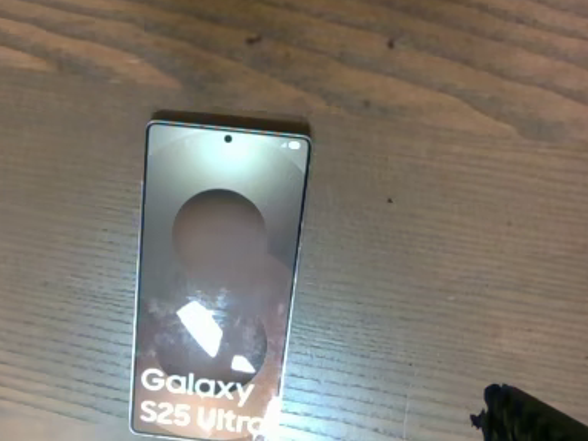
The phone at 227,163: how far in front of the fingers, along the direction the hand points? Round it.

6in.

